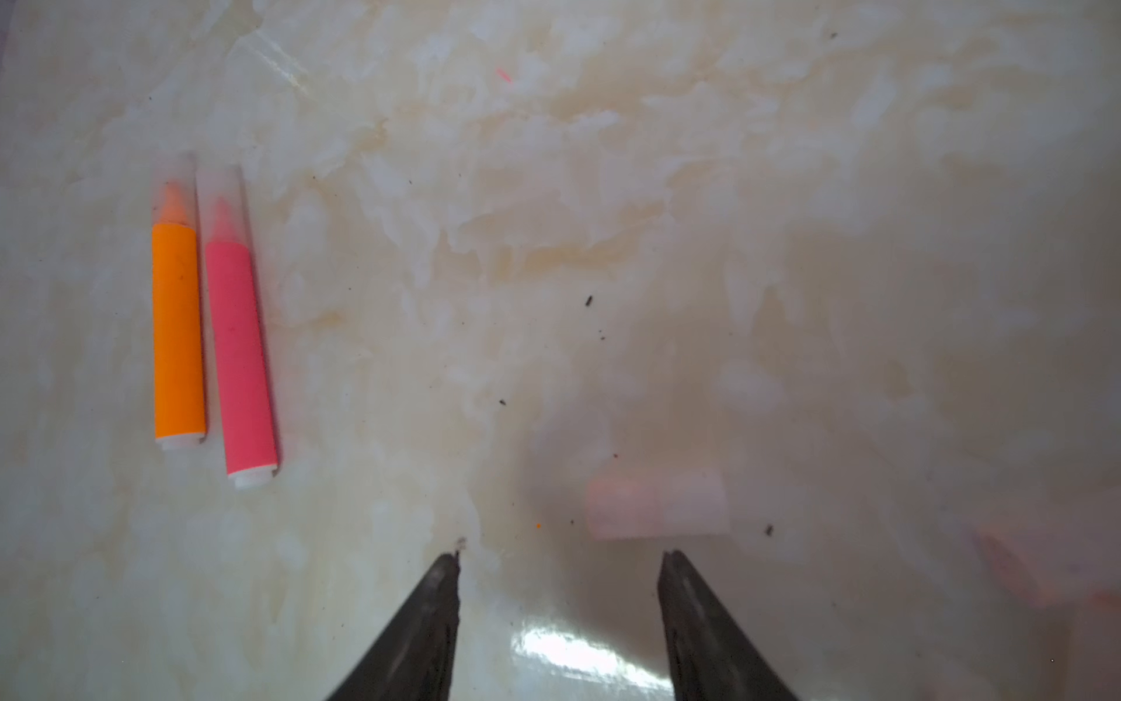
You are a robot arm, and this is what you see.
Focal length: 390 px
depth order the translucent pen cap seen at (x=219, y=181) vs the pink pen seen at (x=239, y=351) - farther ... The translucent pen cap.
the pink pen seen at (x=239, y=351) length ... 5.6 in.
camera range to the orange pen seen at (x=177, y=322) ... 6.9 in.
